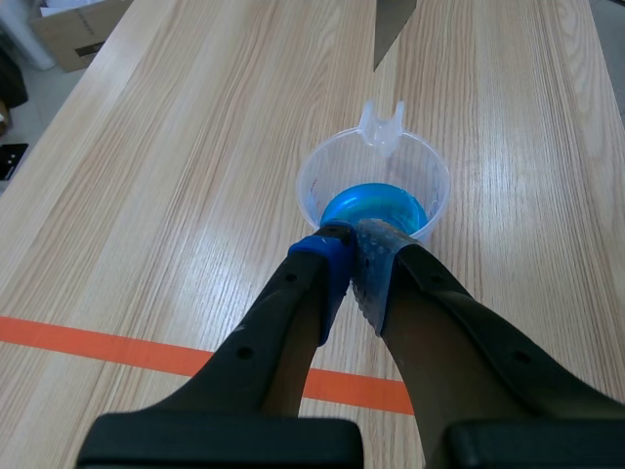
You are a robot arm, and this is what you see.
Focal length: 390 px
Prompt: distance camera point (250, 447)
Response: Maybe 1.5 inches.

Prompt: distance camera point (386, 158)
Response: Maybe 10.5 inches.

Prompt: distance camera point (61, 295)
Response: Maybe 13.0 inches.

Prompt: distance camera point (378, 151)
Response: Maybe 10.4 inches.

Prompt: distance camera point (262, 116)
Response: Maybe 16.0 inches.

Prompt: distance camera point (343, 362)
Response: Maybe 10.5 inches.

